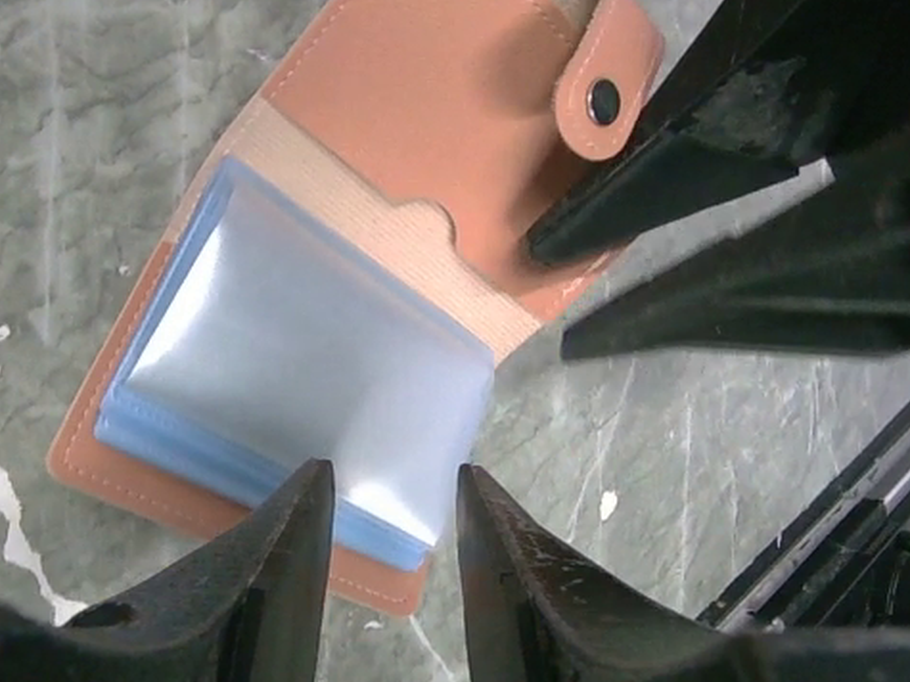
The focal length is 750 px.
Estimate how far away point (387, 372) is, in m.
0.193
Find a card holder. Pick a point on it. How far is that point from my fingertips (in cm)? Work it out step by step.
Where the fingertips would meet: pixel (406, 480), depth ≈ 14.9 cm
Card holder: pixel (422, 123), depth ≈ 17.4 cm
Forward = object depth − fingertip depth = 17.4 − 14.9 = 2.5 cm
Right of the fingertips ≈ 0.4 cm
Down from the fingertips ≈ -8.0 cm
Total distance = √(forward² + right² + down²) = √(2.5² + 0.4² + (-8.0)²) = 8.4 cm
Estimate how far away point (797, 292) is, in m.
0.149
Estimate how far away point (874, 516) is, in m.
0.398
